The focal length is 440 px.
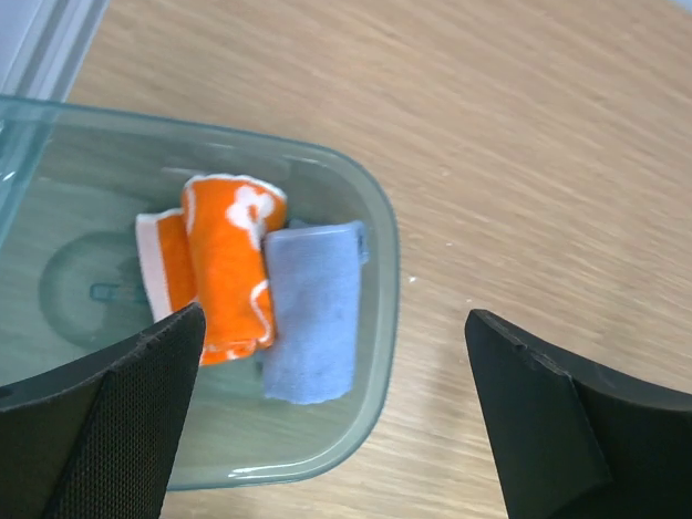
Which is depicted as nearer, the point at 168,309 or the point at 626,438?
the point at 626,438

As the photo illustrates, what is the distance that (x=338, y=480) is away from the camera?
0.401 metres

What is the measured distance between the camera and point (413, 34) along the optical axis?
0.433m

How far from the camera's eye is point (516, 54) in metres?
0.462

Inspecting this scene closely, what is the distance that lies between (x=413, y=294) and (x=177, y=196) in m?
0.233

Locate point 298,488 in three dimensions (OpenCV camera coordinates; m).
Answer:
(-0.043, 0.208, 0.392)

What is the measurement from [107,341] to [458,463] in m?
0.346

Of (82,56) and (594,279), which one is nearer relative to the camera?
(82,56)

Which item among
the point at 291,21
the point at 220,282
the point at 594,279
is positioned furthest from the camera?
the point at 594,279

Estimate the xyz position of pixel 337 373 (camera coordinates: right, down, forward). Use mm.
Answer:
(-7, 86, 330)

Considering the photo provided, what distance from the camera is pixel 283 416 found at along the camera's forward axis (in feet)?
1.282

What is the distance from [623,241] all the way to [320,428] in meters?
0.394

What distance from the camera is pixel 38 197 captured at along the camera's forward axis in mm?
346

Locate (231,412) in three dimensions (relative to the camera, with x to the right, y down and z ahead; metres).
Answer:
(-0.100, 0.134, 0.379)

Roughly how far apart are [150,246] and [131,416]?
26.9 cm

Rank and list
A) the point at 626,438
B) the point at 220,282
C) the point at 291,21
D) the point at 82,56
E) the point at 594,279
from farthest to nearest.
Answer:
1. the point at 594,279
2. the point at 291,21
3. the point at 82,56
4. the point at 220,282
5. the point at 626,438

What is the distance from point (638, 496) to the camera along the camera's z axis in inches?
2.66

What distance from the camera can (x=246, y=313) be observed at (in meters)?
0.310

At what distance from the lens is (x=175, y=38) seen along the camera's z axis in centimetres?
37.6

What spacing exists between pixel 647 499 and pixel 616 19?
59.8cm

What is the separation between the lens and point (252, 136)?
0.347 metres

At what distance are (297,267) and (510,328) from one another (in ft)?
0.718

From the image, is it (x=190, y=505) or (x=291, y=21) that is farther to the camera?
(x=291, y=21)
